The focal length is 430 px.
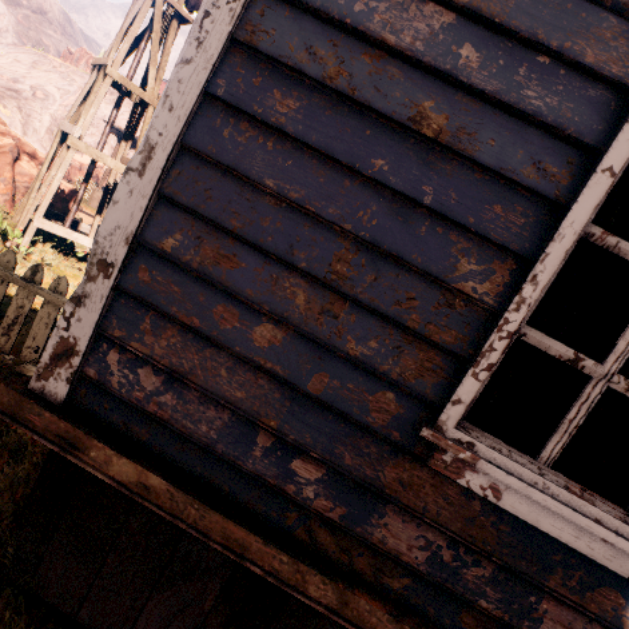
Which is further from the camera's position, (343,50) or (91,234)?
(91,234)

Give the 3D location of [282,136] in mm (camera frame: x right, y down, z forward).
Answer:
(-131, -681, 1721)

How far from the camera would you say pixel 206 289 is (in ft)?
5.80

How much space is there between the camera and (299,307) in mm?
1725

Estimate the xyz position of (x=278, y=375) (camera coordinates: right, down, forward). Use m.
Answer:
(-0.15, 0.26, 1.73)

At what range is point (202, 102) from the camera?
5.72 ft

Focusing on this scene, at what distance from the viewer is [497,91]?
1.63 meters

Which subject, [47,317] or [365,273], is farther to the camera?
[47,317]

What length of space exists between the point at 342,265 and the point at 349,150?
0.43m

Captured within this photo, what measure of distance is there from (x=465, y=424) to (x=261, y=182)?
126cm

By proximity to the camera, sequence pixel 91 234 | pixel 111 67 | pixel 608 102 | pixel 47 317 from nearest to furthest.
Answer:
1. pixel 608 102
2. pixel 47 317
3. pixel 111 67
4. pixel 91 234

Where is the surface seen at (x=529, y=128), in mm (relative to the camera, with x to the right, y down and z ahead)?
(765, -657, 1643)

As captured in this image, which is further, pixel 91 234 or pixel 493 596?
pixel 91 234

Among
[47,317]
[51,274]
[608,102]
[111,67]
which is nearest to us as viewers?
[608,102]

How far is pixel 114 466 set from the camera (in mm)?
1713

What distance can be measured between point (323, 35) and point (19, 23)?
77688 millimetres

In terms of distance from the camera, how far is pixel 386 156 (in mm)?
1680

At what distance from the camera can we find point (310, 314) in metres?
1.72

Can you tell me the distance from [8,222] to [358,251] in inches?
403

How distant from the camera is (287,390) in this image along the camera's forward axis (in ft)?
5.74

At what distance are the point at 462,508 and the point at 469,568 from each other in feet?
0.85

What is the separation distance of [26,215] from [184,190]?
8.51 meters

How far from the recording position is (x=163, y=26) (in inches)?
357
